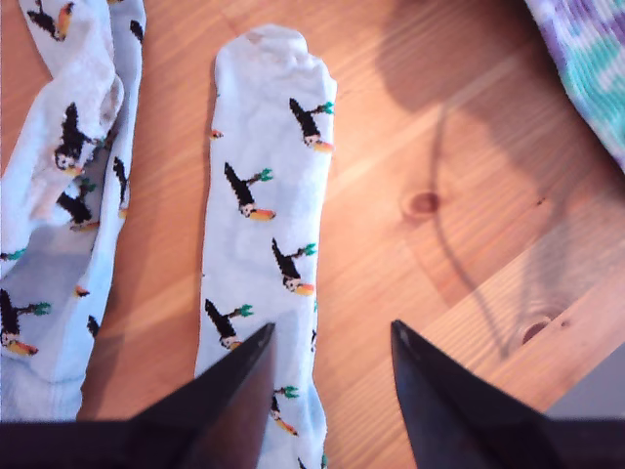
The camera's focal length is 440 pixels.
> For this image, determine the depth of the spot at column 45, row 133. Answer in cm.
15.5 centimeters
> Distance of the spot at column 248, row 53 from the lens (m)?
0.194 meters
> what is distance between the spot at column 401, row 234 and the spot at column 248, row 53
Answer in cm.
11.3 centimeters
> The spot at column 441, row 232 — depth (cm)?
23.4 centimeters
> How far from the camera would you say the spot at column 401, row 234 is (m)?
0.229 meters
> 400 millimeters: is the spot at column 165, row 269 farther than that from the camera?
no
